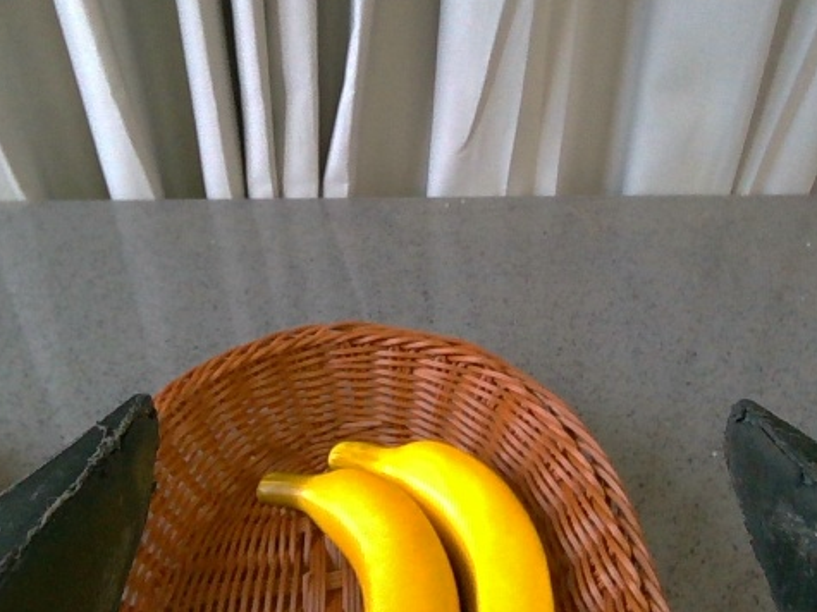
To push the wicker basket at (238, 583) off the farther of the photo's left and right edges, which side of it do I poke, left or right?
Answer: left
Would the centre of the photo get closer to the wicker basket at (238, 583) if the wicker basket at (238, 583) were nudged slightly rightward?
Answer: yes
